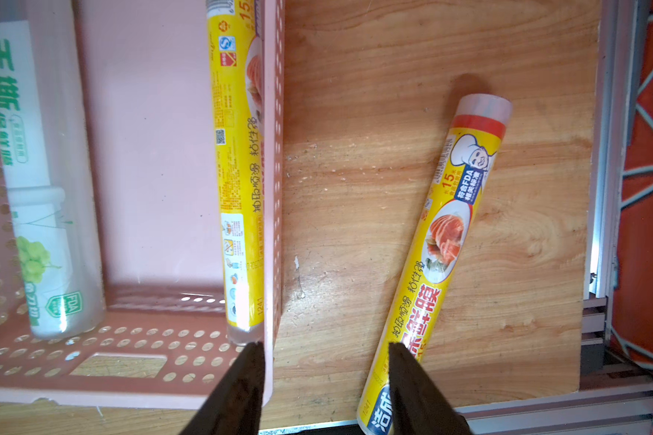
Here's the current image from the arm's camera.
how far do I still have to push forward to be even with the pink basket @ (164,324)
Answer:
10.9cm.
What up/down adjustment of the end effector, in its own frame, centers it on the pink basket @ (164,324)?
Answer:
Down by 10.6cm.
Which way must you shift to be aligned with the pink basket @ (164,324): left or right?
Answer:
Left.
